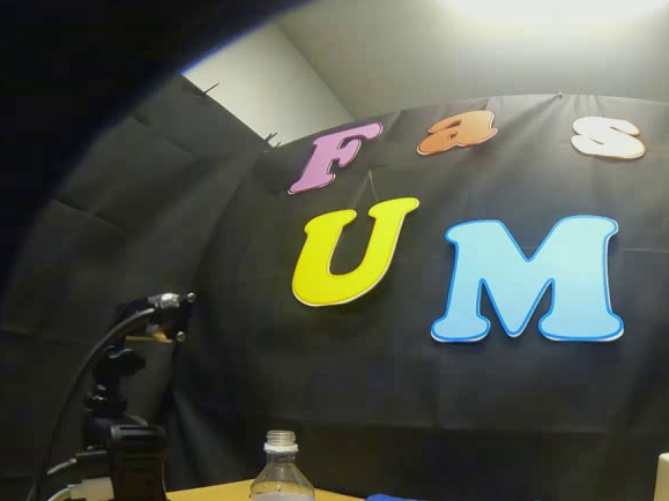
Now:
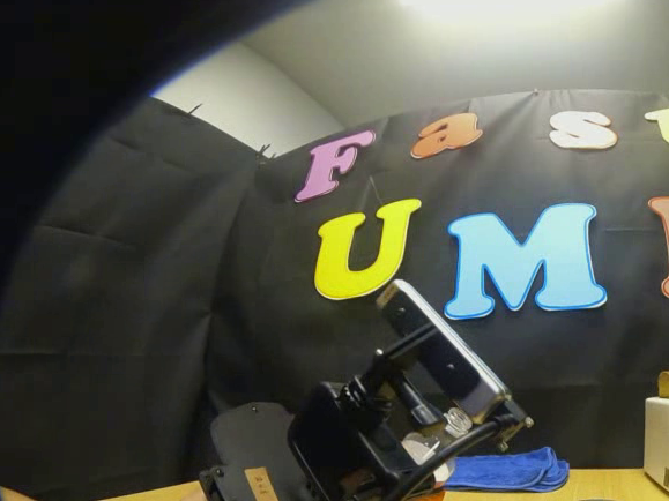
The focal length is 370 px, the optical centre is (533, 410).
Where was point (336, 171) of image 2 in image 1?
[336, 163]
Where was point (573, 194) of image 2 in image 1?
[593, 206]
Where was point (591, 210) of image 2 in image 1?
[611, 226]
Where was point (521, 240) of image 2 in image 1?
[528, 254]
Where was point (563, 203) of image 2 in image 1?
[580, 216]
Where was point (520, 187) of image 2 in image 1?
[533, 194]
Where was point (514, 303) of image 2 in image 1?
[514, 327]
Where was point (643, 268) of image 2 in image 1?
[665, 298]
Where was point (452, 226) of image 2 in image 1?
[451, 232]
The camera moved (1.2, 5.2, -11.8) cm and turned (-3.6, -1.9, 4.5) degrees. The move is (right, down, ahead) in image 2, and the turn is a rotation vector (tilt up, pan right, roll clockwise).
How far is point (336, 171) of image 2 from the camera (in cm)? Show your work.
Match in image 1: (336, 163)
Lens distortion: too large to triangulate
Depth by eye ≈ 80.9 cm
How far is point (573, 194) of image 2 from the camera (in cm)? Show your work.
Match in image 1: (593, 206)
Lens distortion: too large to triangulate
Depth by eye ≈ 75.2 cm
